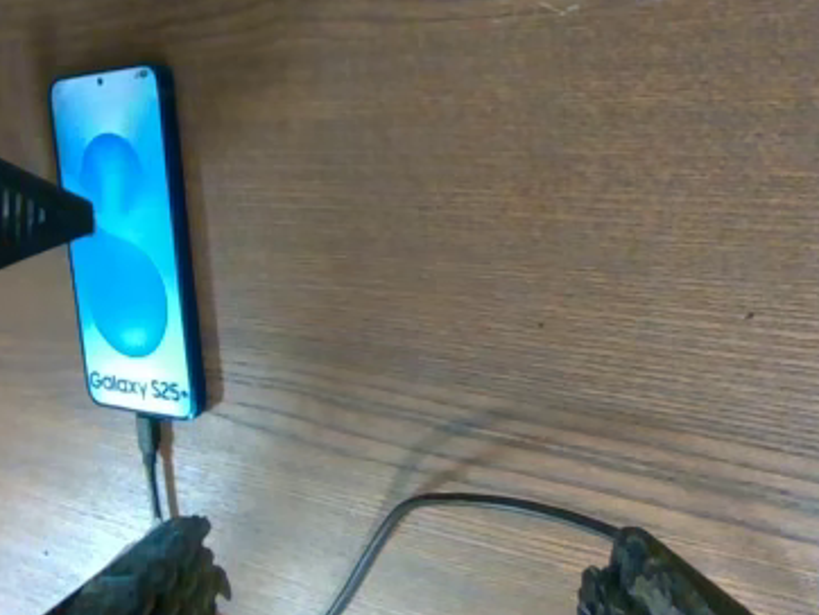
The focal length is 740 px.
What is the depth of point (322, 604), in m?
0.328
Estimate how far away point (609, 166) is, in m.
0.236
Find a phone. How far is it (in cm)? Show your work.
Position in the image: (114, 107)
Edges: (109, 70), (145, 412)
Span in the image = sqrt((145 - 109)^2 + (412 - 70)^2) = 344 px
Physical span ≈ 15.7 cm
Depth = focal length * physical span / span in the image = 740 * 15.7 / 344 = 33.8 cm
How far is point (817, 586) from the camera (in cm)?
22.8
